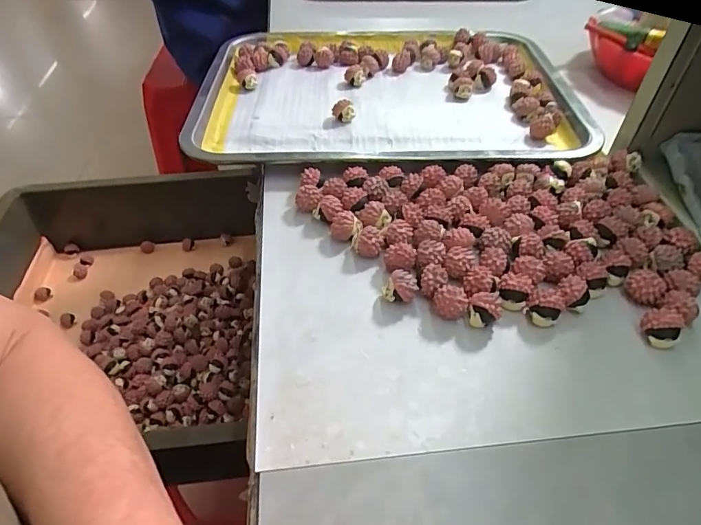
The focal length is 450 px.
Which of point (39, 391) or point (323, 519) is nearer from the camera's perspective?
point (323, 519)

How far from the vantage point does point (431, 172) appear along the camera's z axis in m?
0.348

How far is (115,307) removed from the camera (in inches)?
25.78

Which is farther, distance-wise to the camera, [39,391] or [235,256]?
[235,256]

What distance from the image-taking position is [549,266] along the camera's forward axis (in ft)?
0.931

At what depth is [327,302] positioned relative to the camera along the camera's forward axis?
282mm

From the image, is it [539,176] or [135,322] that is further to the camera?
[135,322]

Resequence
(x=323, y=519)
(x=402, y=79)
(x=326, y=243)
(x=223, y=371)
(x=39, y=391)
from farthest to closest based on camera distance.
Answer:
(x=223, y=371) → (x=402, y=79) → (x=326, y=243) → (x=39, y=391) → (x=323, y=519)

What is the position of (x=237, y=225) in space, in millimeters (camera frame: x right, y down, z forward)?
(-185, -62, 744)

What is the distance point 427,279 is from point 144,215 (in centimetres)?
62.9

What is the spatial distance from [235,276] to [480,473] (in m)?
0.515

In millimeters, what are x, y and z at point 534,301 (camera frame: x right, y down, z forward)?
(108, 23, 266)

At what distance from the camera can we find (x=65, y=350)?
0.254m

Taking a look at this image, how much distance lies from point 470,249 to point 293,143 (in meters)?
0.201

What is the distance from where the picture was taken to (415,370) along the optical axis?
9.81 inches

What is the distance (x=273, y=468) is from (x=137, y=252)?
2.066 feet

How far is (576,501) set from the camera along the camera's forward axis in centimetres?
20.5

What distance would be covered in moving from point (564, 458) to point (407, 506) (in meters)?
0.079

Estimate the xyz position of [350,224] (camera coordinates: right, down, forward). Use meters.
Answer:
(0.000, -0.026, 0.310)

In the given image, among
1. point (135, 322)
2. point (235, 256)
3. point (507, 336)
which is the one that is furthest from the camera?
point (235, 256)

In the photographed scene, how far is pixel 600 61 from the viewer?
1.575 feet

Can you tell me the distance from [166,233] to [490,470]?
2.253 feet

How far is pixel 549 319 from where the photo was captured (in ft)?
0.866
